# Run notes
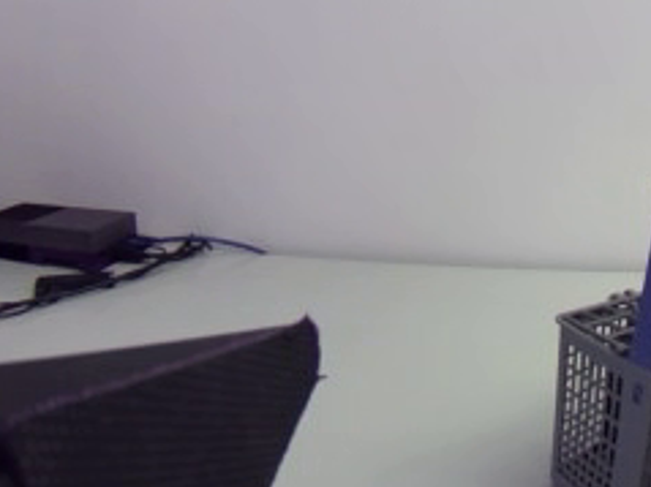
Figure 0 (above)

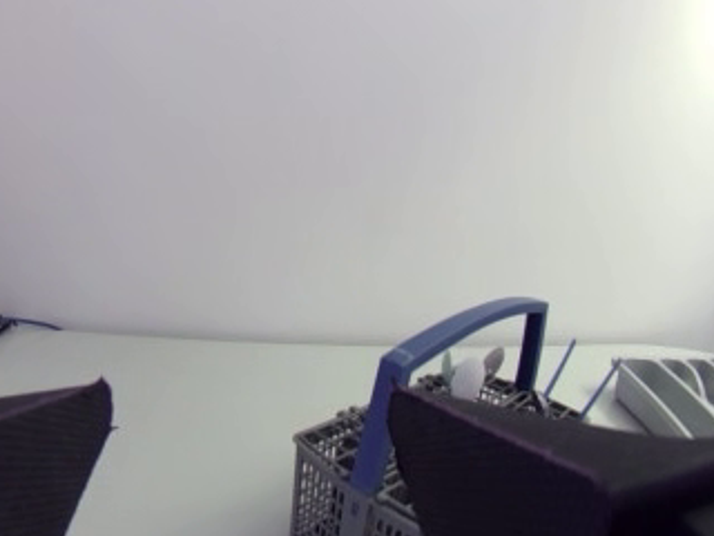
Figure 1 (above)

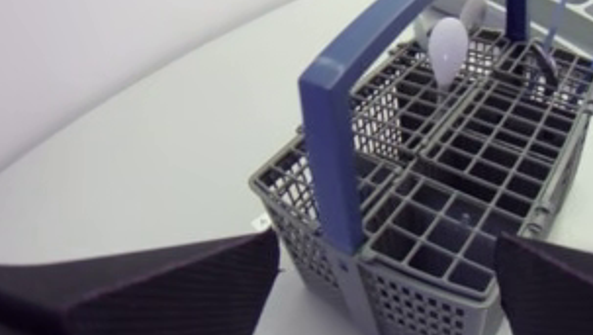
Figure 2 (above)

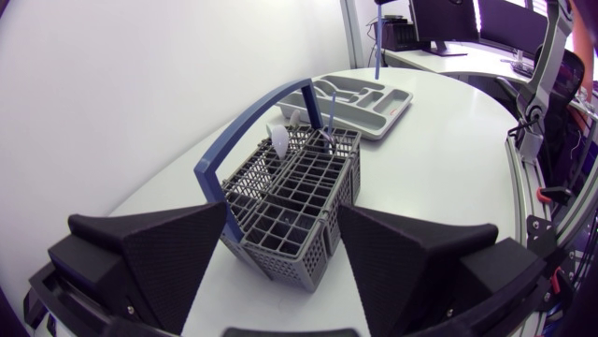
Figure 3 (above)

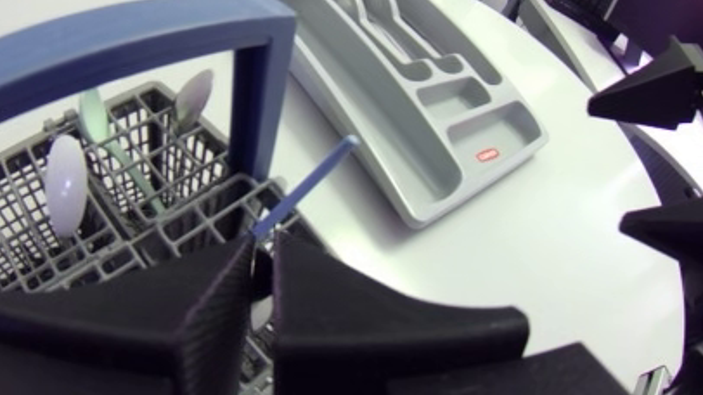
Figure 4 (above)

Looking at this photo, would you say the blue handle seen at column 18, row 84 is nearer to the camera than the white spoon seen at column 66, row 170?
yes
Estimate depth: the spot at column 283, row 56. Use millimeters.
roughly 112 millimetres
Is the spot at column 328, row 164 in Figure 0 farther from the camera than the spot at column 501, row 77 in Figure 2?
yes
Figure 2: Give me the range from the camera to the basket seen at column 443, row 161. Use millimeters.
roughly 231 millimetres
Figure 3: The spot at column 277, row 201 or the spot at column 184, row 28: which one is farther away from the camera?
the spot at column 184, row 28
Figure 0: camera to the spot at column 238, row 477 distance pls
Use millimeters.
roughly 83 millimetres
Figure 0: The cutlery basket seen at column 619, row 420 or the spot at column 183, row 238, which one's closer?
the cutlery basket seen at column 619, row 420
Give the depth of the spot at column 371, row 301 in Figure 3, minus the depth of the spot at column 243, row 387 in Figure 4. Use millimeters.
-60 millimetres
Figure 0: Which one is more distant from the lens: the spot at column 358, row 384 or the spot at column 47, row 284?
the spot at column 47, row 284
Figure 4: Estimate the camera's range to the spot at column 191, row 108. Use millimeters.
roughly 157 millimetres
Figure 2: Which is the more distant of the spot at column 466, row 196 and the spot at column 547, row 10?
the spot at column 547, row 10
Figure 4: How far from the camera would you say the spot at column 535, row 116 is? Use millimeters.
roughly 474 millimetres
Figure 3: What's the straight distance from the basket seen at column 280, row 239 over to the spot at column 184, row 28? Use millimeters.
roughly 687 millimetres
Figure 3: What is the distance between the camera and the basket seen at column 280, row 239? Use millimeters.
roughly 188 millimetres
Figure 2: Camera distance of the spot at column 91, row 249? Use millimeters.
roughly 414 millimetres
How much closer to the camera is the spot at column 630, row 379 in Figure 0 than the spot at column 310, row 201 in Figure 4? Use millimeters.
57 millimetres
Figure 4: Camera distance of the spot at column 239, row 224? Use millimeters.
roughly 152 millimetres
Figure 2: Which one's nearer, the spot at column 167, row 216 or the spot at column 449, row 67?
the spot at column 449, row 67
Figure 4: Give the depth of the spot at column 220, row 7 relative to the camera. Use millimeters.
roughly 85 millimetres
